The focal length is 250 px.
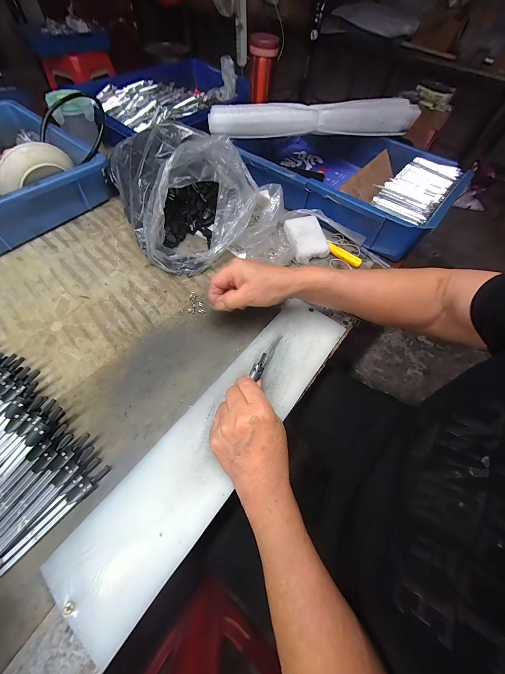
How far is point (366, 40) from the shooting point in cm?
125.0

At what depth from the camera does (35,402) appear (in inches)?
10.48

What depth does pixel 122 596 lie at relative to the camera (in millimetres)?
208

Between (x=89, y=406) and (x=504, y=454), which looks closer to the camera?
(x=504, y=454)

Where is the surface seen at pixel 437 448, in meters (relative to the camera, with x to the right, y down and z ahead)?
(0.166, 0.100, 0.224)

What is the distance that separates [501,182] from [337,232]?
67.82 inches

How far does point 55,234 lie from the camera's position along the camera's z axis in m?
0.437

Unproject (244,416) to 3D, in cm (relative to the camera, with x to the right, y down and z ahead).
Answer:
(-0.8, 7.5, 23.4)

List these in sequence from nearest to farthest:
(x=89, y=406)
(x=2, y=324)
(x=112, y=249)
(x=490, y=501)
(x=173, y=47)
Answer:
(x=490, y=501), (x=89, y=406), (x=2, y=324), (x=112, y=249), (x=173, y=47)

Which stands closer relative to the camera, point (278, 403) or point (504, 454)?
point (504, 454)

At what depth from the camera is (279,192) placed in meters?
0.425

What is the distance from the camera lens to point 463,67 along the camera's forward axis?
109.5cm

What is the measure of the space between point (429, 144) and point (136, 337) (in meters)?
1.651

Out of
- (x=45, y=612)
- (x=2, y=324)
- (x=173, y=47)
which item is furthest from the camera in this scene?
(x=173, y=47)

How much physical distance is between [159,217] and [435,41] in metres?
1.679

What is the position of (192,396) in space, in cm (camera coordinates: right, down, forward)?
(-7.5, 7.3, 30.8)

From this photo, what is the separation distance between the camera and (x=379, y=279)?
0.299 metres

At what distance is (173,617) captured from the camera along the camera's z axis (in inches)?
21.31

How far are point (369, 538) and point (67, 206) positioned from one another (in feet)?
2.085

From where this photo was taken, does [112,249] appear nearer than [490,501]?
No

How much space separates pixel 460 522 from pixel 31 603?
0.348m

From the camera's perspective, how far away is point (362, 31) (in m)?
1.203

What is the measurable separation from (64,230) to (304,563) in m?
0.581
